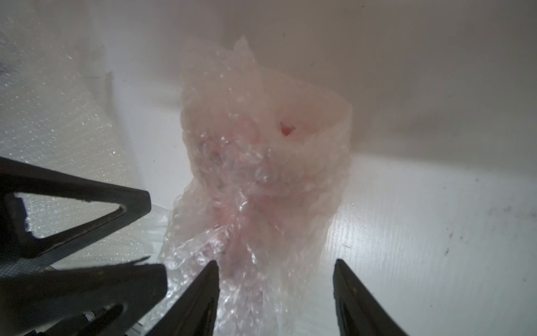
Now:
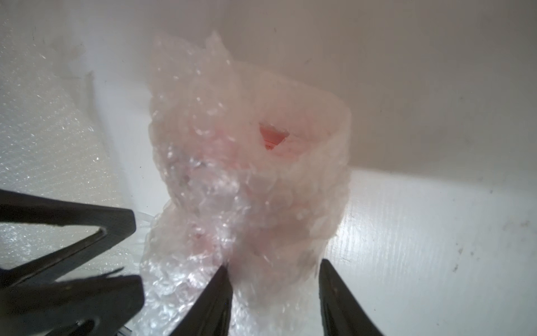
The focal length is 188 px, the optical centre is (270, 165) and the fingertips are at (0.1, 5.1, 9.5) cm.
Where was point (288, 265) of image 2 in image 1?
[295, 235]
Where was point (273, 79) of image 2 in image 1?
[283, 79]
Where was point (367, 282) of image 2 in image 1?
[366, 267]
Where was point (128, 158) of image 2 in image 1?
[143, 152]
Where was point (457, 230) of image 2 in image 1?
[448, 216]
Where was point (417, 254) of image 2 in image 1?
[412, 239]
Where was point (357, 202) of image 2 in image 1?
[357, 191]
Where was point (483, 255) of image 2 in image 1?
[472, 239]
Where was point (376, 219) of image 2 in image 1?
[374, 206]
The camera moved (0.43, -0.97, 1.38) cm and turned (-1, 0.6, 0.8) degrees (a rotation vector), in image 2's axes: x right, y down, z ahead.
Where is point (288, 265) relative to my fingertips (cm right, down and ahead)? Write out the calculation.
Match in image 1: (295, 235)
Lens distortion: small
Without the rotation = (295, 235) rotated by (1, -0.6, -0.8) degrees = (294, 231)
Parallax in y = 231 - 265 = -34 px
Pixels from centre = 231 - 165 = 66 px
Depth = (focal length * move down - pixels from centre * move ahead) / parallax = (188 * (-0.97) - 66 * 1.38) / (-34) = (-182.36 - 91.08) / (-34) = -273.44 / (-34) = 8.0 cm
Right of the camera ~ 0.8 cm
Down from the camera ~ 4.0 cm
From the fingertips = (right, down, depth) - fingertips = (0.8, 4.0, 8.0) - (0.1, 5.1, 9.5) = (0.7, -1.1, -1.5) cm
Between the fingers? maybe
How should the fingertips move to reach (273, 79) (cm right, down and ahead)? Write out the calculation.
Match in image 1: (283, 79)
Lens distortion: small
Without the rotation = (283, 79) rotated by (1, -0.6, -0.8) degrees = (280, 75)
Parallax in x = 280 - 273 = 7 px, too small to triangulate
Estimated depth ~ 14.2 cm
Right of the camera ~ 0.2 cm
Down from the camera ~ -6.1 cm
From the fingertips = (right, down, depth) - fingertips = (0.2, -6.1, 14.2) - (0.1, 5.1, 9.5) = (0.1, -11.2, 4.7) cm
Between the fingers? no
